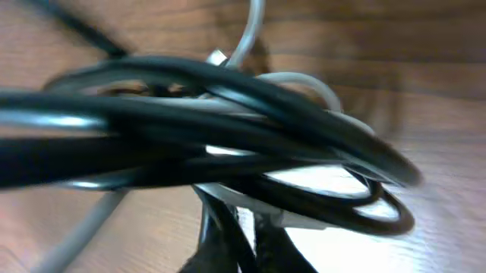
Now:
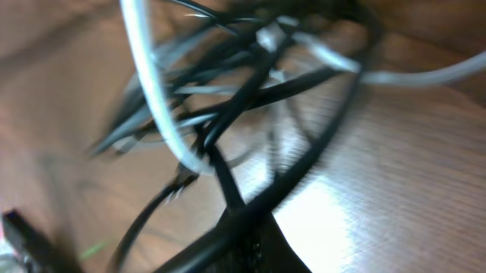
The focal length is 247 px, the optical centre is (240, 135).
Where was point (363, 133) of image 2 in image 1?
[433, 182]
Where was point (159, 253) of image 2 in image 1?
out of view
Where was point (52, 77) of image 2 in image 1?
hidden
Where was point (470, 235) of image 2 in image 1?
out of view
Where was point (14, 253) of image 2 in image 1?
out of view
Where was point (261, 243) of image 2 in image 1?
on the gripper
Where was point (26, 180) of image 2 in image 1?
out of view
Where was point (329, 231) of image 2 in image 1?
out of view
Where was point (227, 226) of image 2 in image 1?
on the gripper
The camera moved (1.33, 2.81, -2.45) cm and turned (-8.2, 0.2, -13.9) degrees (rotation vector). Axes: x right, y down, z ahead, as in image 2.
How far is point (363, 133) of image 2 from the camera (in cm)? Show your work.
Same point in image 1: (433, 182)
Lens distortion: small
With the camera's turn undone = (433, 182) rotated by (8.2, -0.2, 13.9) degrees = (414, 190)
Shift in y = 190 - 133 = 57 px
Pixels from centre = 190 - 135 = 55 px
Depth = (focal length · move down - pixels from centre · move ahead) / shift = (247 · 2.81 - 55 · (-2.45)) / 57 = (694.07 - (-134.75)) / 57 = 828.82 / 57 = 14.5 cm
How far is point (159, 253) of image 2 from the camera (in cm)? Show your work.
Same point in image 1: out of view, so can't triangulate
Estimated depth ≈ 27.5 cm
